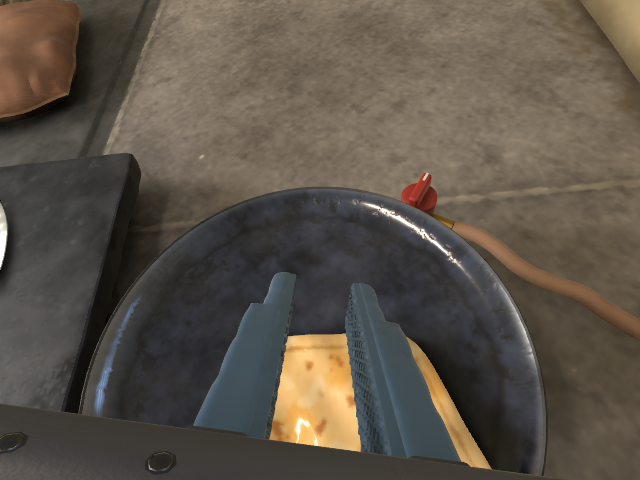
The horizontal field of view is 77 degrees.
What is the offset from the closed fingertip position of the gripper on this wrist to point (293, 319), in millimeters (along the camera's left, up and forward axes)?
(18, -22, 58)

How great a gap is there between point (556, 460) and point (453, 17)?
0.607 m

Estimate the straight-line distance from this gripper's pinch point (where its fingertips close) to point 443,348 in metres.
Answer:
0.089

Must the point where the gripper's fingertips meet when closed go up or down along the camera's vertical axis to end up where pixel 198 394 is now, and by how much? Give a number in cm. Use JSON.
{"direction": "down", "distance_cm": 6.4}

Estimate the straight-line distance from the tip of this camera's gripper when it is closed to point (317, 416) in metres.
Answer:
0.068

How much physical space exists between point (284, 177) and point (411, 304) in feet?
0.906

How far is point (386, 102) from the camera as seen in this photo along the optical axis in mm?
537

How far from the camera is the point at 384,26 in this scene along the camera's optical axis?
634 millimetres

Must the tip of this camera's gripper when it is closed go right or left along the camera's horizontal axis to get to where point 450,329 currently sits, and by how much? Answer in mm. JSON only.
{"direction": "right", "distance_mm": 80}

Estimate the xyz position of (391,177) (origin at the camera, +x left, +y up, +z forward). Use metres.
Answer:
(-0.083, 0.073, 0.465)

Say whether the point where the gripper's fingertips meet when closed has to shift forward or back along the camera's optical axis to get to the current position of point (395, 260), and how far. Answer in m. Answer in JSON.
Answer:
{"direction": "forward", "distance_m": 0.072}

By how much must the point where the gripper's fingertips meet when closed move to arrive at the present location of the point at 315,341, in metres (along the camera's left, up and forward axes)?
(0.003, -0.031, 0.037)

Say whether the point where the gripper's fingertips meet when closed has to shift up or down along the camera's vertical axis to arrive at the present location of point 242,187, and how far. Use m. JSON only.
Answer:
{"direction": "up", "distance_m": 0.095}

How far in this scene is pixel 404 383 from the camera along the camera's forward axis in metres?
0.117

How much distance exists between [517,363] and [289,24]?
64.2 cm

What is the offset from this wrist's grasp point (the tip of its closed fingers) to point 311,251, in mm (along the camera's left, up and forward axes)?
(7, 22, 85)

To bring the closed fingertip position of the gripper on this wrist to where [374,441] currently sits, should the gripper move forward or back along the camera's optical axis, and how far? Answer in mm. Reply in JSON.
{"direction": "back", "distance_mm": 99}

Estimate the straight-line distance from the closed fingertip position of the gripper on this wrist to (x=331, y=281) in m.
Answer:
0.070

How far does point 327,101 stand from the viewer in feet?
1.814

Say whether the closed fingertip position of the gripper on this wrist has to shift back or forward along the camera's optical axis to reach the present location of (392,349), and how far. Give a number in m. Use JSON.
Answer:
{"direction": "back", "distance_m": 0.069}
